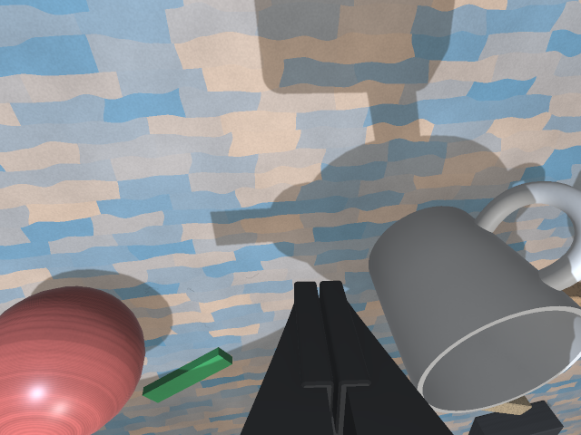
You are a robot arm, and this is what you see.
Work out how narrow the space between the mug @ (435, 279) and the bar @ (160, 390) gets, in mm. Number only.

105

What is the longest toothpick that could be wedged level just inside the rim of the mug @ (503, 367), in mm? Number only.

71

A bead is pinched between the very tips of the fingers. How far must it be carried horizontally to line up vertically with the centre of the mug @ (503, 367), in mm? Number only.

100

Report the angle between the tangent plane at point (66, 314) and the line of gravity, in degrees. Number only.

0

